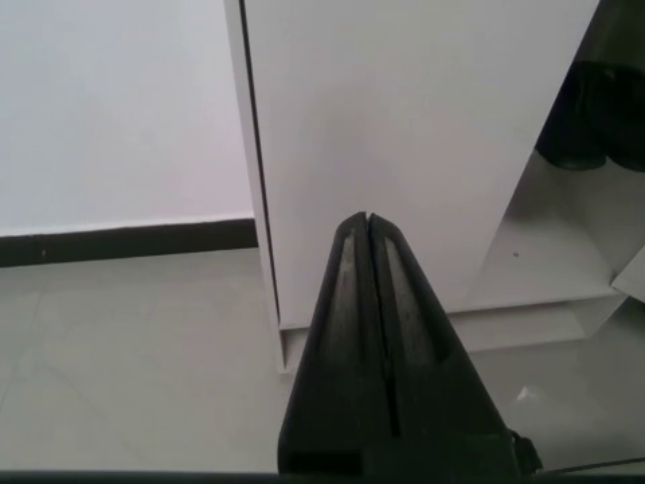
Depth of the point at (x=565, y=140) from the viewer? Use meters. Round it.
0.42 meters
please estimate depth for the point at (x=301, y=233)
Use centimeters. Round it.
40 centimeters
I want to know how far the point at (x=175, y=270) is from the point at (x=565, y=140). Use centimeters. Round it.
58 centimeters
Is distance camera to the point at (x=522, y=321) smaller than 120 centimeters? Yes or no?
Yes
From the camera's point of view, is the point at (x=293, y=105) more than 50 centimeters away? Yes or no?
No
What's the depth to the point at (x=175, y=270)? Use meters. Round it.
0.72 meters
